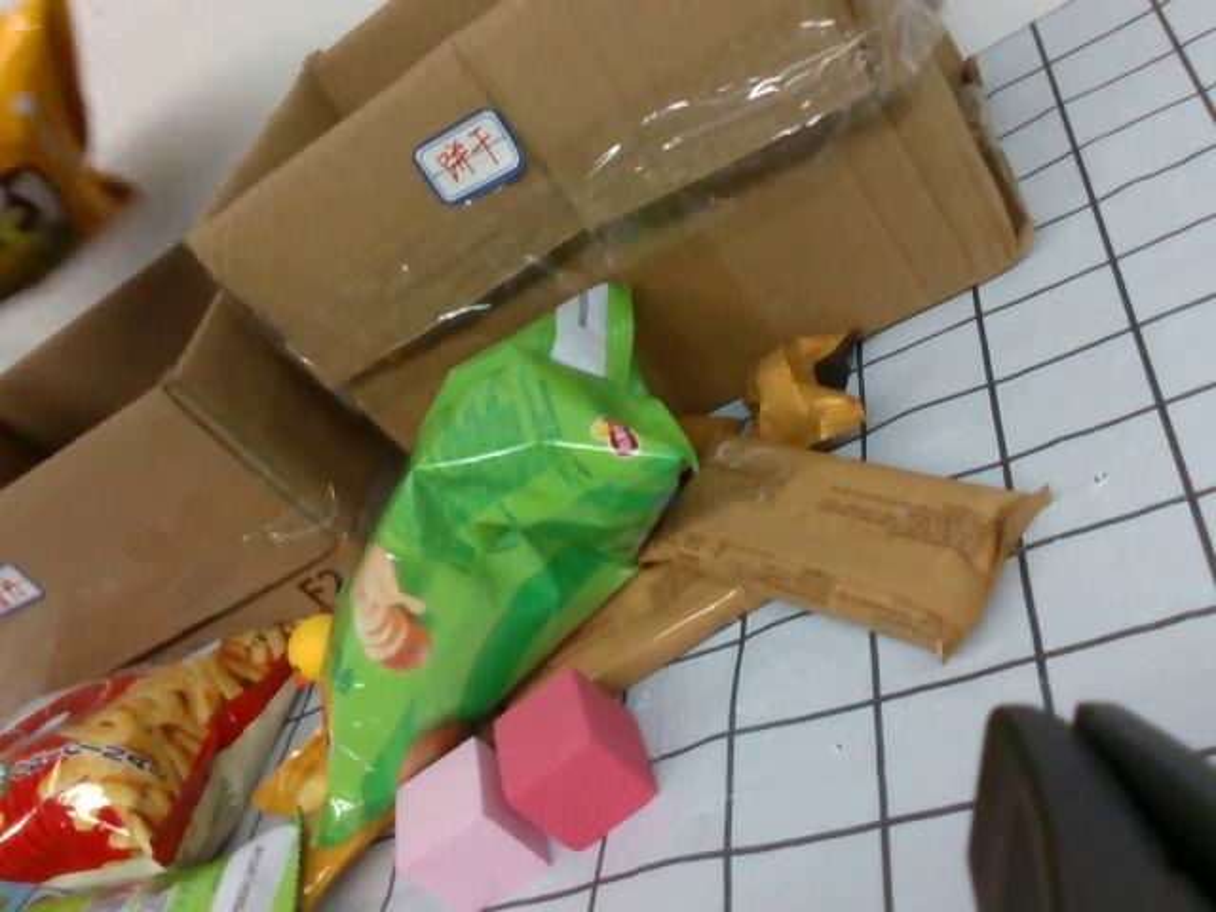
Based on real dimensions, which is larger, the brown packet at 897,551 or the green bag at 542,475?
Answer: the green bag
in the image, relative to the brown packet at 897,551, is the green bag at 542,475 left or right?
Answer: left
